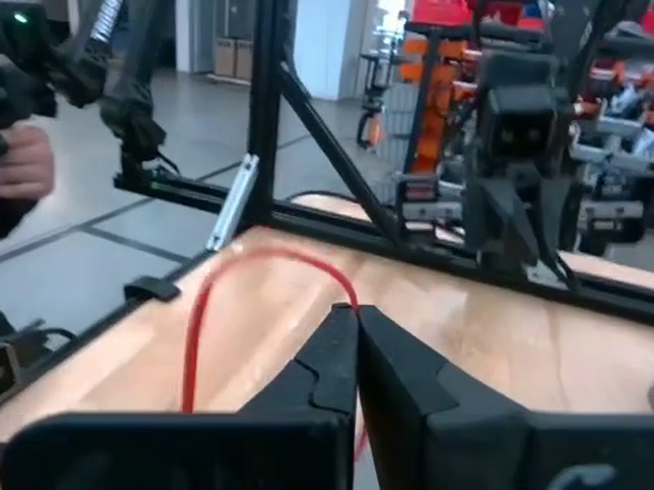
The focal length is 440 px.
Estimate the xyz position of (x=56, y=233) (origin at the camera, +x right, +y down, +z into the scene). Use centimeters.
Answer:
(-142.7, -6.0, 225.3)

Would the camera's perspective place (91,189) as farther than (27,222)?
Yes

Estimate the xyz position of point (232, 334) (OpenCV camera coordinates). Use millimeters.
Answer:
(-94, 88, 431)

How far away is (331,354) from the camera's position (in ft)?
0.251

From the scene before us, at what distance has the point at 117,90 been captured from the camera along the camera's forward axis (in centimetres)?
65.3

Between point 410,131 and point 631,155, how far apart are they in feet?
3.490

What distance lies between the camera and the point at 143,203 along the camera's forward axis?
8.994 feet

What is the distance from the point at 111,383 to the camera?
13.92 inches

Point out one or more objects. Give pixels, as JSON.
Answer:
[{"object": "red rubber band", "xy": [229, 278]}]

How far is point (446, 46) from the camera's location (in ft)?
7.291

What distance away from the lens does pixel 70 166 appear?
10.350ft

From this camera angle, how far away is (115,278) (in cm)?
194.3

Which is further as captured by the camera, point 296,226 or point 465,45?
point 465,45

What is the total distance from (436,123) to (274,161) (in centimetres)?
191.1

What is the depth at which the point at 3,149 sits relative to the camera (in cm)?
44.0

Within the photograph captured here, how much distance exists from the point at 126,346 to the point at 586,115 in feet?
6.523

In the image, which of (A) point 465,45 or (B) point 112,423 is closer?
(B) point 112,423

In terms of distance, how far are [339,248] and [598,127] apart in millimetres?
1674
